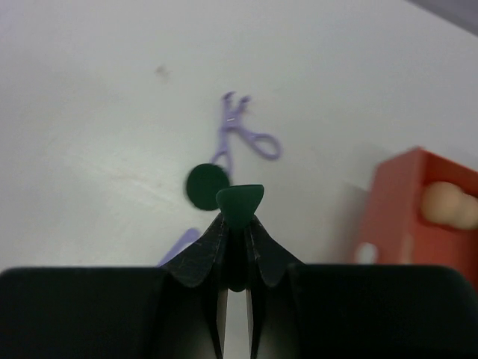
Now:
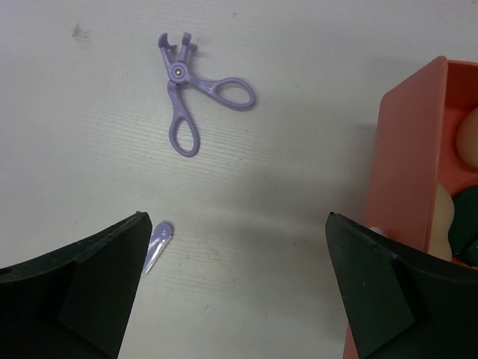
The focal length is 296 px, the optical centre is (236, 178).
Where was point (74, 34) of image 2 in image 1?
[157, 71]
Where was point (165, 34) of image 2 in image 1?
[230, 93]
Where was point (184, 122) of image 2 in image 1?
[224, 155]
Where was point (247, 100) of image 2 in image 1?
[273, 153]
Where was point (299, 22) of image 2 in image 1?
[318, 110]
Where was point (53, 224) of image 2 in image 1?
[95, 209]
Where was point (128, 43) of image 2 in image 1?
[196, 89]
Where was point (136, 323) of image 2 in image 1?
hidden
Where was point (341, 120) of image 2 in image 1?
[335, 183]
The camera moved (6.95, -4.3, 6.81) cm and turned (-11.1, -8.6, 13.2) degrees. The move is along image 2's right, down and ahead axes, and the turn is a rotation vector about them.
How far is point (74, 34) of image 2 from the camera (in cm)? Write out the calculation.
Same point in image 1: (157, 71)
Lens distortion: small
With the camera's turn undone = (157, 71) rotated by (11.1, 8.6, -13.2) degrees = (168, 24)
Disparity in x = 168 - 74 = 94 px
Pixels from centre = 168 - 236 = -68 px
Depth = (focal length * move right - pixels from centre * move ahead) / disparity = (296 * 6.95 - (-68) * 6.81) / 94 = (2057.2 - (-463.08)) / 94 = 2520.28 / 94 = 26.8 cm
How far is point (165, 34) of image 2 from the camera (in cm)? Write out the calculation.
Same point in image 1: (230, 93)
Lens distortion: small
With the camera's turn undone = (230, 93) rotated by (11.1, 8.6, -13.2) degrees = (248, 25)
Disparity in x = 248 - 165 = 83 px
Pixels from centre = 248 - 236 = 12 px
Depth = (focal length * move right - pixels from centre * move ahead) / disparity = (296 * 6.95 - 12 * 6.81) / 83 = (2057.2 - 81.72) / 83 = 1975.48 / 83 = 23.8 cm
